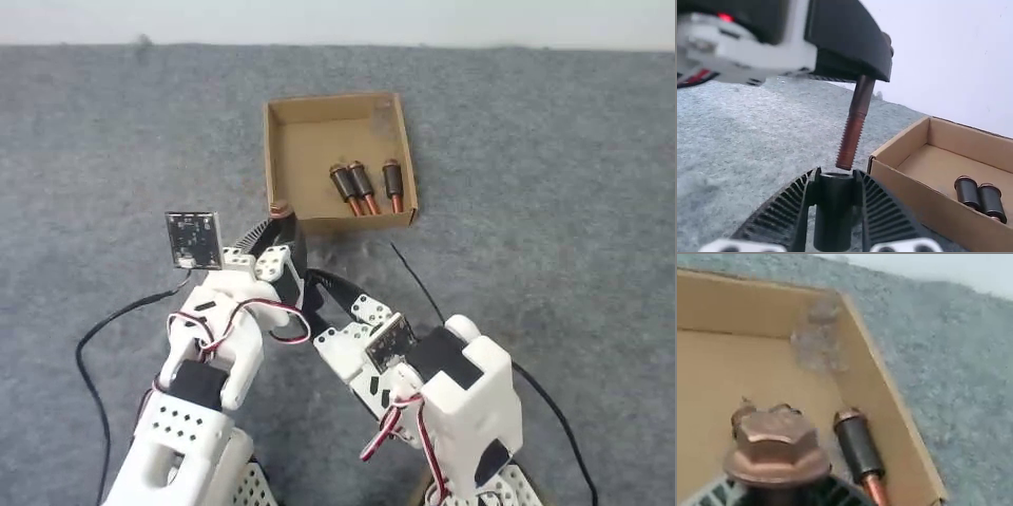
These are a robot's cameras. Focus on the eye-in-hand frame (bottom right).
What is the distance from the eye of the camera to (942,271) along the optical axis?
592mm

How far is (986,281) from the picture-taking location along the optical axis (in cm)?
61.2

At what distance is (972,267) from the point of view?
1.955 feet

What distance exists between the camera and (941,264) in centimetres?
58.5

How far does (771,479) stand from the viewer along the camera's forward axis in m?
0.11
